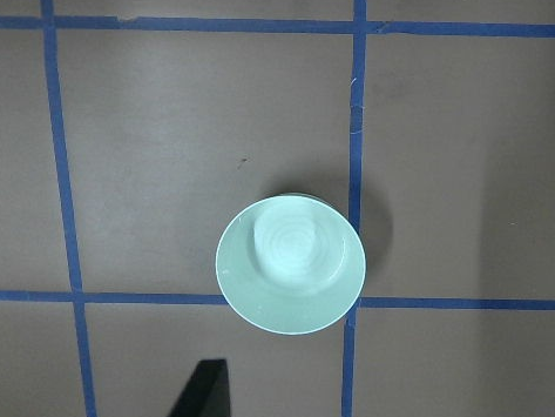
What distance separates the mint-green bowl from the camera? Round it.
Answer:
About 47 cm
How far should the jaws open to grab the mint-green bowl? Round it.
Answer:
About 12 cm
